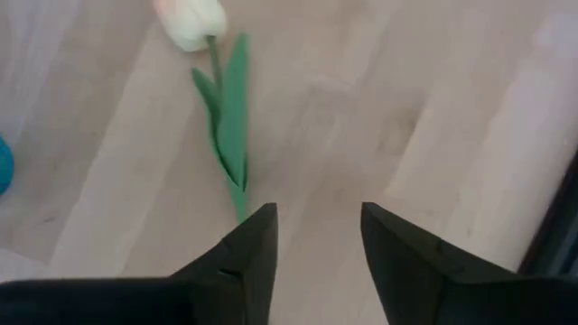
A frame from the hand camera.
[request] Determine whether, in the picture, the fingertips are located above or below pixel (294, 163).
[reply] below
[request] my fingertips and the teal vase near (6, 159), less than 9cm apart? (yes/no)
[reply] no
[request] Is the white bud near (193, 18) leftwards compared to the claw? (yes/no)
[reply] yes
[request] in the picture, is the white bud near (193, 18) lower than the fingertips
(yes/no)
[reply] no
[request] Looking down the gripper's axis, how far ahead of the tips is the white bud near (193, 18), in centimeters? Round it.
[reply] 8cm
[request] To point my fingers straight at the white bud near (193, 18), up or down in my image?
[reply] up
